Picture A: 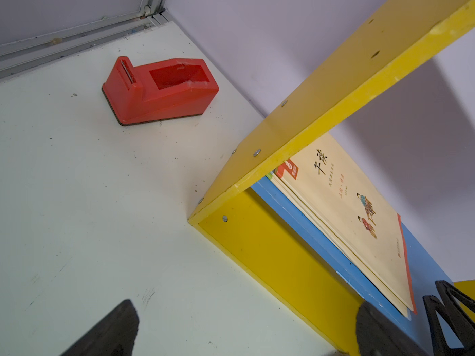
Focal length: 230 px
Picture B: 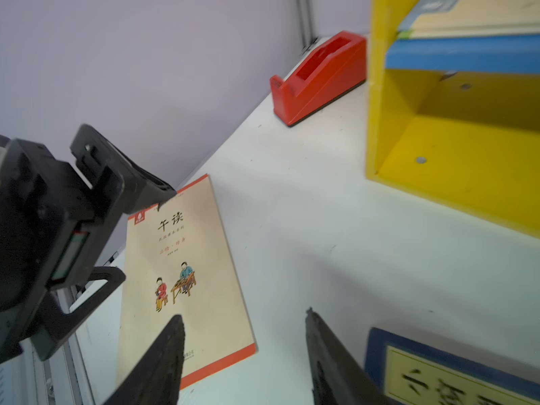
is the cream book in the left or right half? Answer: left
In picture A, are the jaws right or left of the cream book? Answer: left
